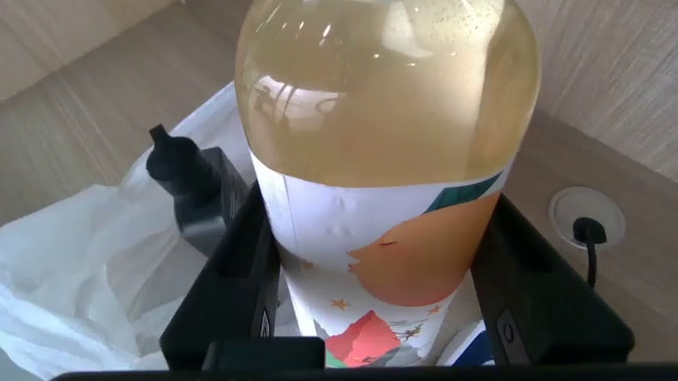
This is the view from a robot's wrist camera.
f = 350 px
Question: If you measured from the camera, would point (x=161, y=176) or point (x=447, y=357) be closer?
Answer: point (x=161, y=176)

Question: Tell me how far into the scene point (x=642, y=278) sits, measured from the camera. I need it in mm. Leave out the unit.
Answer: 253

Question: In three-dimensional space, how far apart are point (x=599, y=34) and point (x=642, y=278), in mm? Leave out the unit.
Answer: 181

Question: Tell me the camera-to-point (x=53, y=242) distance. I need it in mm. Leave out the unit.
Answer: 240

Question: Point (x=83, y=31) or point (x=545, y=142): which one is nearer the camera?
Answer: point (x=545, y=142)

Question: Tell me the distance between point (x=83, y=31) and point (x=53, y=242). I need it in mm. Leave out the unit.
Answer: 343

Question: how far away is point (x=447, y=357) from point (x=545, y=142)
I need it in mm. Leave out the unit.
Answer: 221

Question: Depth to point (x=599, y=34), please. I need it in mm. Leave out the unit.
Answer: 247

